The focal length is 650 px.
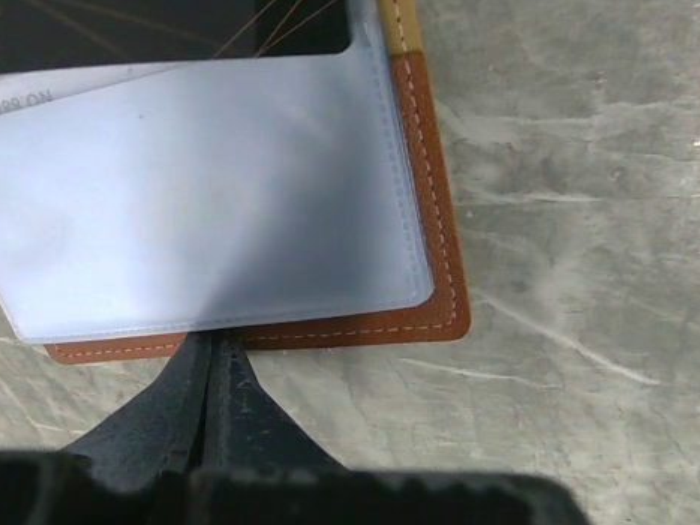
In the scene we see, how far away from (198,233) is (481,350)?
64 mm

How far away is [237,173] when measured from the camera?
0.116m

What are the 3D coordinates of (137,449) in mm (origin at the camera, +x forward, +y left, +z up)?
(76, 26, -23)

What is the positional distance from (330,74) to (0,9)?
5.5cm

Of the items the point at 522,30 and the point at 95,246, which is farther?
the point at 95,246

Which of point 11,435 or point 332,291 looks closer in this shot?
point 332,291

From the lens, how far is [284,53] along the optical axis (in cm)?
10.4

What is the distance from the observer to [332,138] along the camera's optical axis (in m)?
0.113

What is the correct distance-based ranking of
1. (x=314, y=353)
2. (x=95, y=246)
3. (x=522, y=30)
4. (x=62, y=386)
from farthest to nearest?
1. (x=62, y=386)
2. (x=314, y=353)
3. (x=95, y=246)
4. (x=522, y=30)

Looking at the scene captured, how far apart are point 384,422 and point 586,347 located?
48 millimetres

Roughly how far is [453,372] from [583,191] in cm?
4.8

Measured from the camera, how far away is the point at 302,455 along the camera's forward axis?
0.256ft

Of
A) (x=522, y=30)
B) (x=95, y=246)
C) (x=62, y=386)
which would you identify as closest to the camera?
(x=522, y=30)

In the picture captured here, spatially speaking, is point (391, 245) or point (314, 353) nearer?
point (391, 245)

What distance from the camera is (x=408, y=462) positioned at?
0.532 feet

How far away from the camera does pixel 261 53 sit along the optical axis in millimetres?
104

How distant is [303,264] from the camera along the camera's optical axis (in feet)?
0.410

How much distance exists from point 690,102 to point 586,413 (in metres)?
0.067

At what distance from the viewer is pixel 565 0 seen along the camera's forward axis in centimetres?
10.4

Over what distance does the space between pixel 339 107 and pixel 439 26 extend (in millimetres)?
20

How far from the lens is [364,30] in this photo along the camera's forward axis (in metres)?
0.105

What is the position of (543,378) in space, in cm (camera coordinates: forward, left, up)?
(14.2, -3.9, -2.4)

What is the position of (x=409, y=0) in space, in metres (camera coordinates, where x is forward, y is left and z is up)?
(0.105, -0.009, 0.041)
